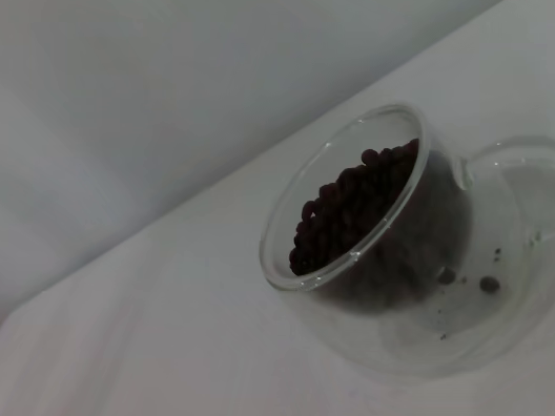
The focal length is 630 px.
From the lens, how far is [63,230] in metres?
0.695

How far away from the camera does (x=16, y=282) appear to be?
788mm

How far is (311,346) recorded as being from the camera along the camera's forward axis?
12.87 inches

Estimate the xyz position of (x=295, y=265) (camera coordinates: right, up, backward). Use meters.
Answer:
(0.007, -0.022, -0.249)

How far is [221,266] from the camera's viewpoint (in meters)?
0.468

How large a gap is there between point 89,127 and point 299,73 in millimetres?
203

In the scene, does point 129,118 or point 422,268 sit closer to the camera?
point 422,268

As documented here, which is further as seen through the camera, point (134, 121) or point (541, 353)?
point (134, 121)

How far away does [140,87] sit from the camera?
531mm

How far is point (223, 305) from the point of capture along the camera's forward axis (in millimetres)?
429

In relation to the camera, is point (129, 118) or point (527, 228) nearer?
point (527, 228)

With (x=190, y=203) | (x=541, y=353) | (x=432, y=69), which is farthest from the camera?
(x=190, y=203)

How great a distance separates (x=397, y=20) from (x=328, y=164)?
21.3 centimetres

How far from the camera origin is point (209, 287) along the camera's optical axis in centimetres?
46.0

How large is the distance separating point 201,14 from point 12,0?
14.5cm

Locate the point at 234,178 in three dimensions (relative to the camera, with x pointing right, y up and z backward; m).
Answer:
(-0.037, 0.026, -0.552)

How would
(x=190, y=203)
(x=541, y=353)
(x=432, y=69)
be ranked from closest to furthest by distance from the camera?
(x=541, y=353)
(x=432, y=69)
(x=190, y=203)

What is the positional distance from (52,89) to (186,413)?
12.21 inches

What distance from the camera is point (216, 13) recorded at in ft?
1.543

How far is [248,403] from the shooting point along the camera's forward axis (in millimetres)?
340

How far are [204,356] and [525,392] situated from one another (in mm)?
229

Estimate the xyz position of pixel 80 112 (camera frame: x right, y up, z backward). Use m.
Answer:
(-0.172, 0.083, -0.563)

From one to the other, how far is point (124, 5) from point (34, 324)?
442mm
